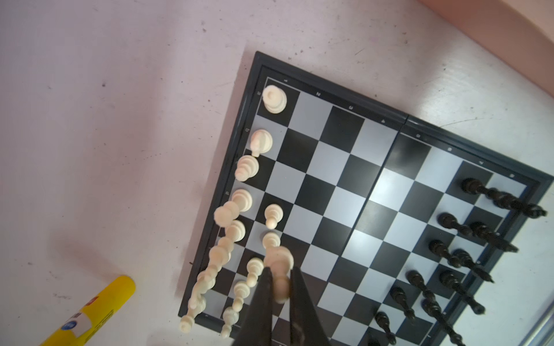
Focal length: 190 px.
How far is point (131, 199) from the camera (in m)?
0.20
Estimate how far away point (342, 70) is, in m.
0.16
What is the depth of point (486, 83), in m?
0.16
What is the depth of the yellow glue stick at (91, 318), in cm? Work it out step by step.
Actual span ≈ 2.4 cm
Opposite edges: (82, 308), (100, 328)
Span in pixels = sqrt((100 - 82)^2 + (328 - 308)^2) = 27 px
Depth = focal length * actual span / span in pixels = 190 * 2.4 / 27 = 16.9 cm
